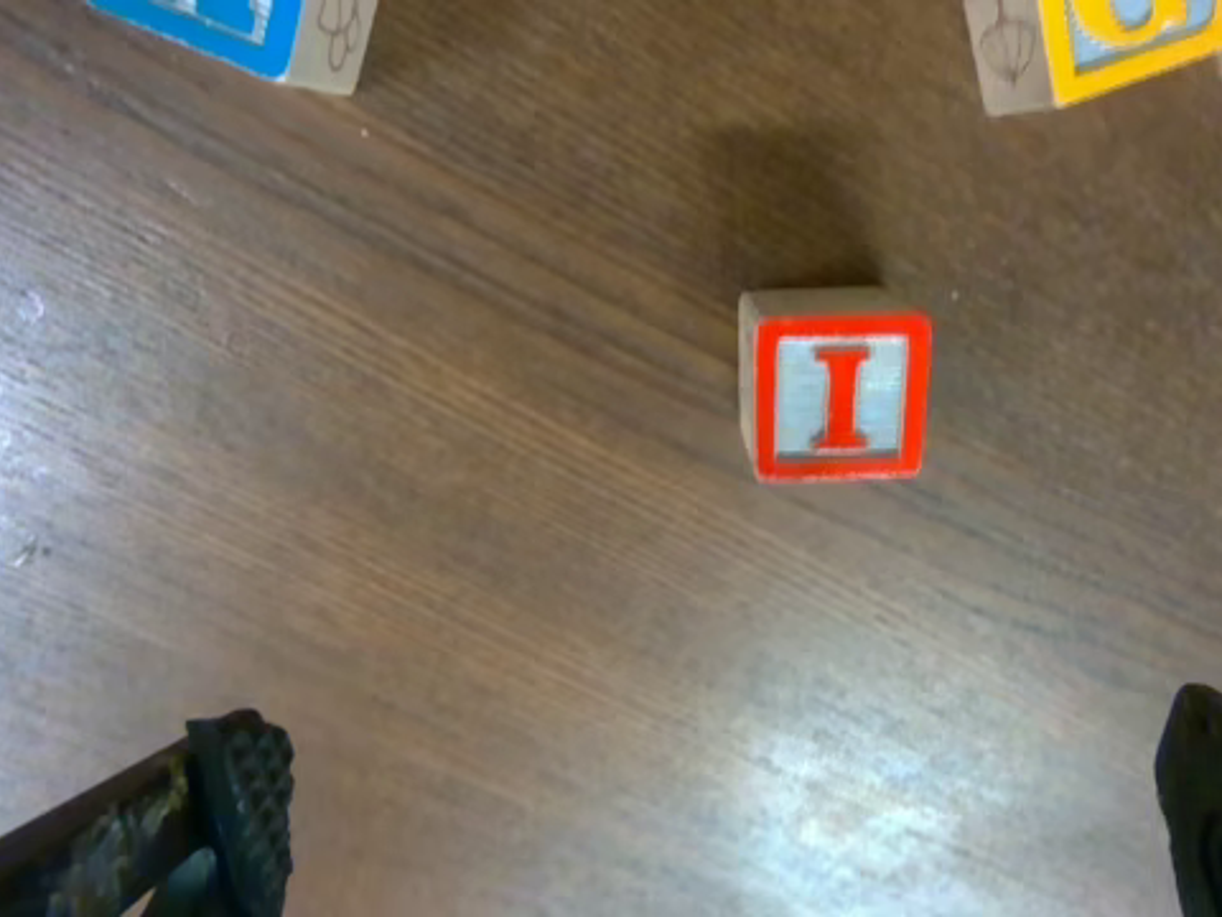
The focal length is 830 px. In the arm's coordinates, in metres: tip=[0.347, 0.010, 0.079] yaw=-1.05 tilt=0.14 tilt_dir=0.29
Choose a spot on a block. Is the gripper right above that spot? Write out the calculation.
Block: pixel (831, 342)
Spot straight below the gripper: (680, 485)
Error right in the picture ≈ 0.025 m
Error up in the picture ≈ 0.038 m
Picture right, in the arm's axes = (cos(yaw), sin(yaw)) = (cos(-1.05), sin(-1.05)) = (0.498, -0.867)
Picture up, in the arm's axes = (-sin(yaw), cos(yaw)) = (0.867, 0.498)
Move = error right × picture right + error up × picture up = 0.025 × (0.498, -0.867) + 0.038 × (0.867, 0.498) = (0.045, -0.003) m
New position = tip + move = (0.347, 0.010) + (0.045, -0.003) = (0.392, 0.007) m
Length of the move = √(0.045² + (-0.003)²) = 0.045 m
Lined up (within 0.02 m)? 0.045 ≥ 0.02, so no
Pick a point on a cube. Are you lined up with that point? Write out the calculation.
Cube: pixel (1062, 49)
Spot straight below the gripper: (680, 485)
Error right in the picture ≈ 0.057 m
Error up in the picture ≈ 0.084 m
Picture right, in the arm's axes = (cos(yaw), sin(yaw)) = (cos(-1.05), sin(-1.05)) = (0.498, -0.867)
Picture up, in the arm's axes = (-sin(yaw), cos(yaw)) = (0.867, 0.498)
Move = error right × picture right + error up × picture up = 0.057 × (0.498, -0.867) + 0.084 × (0.867, 0.498) = (0.101, -0.008) m
New position = tip + move = (0.347, 0.010) + (0.101, -0.008) = (0.448, 0.002) m
Length of the move = √(0.101² + (-0.008)²) = 0.101 m
Lined up (within 0.02 m)? 0.101 ≥ 0.02, so no
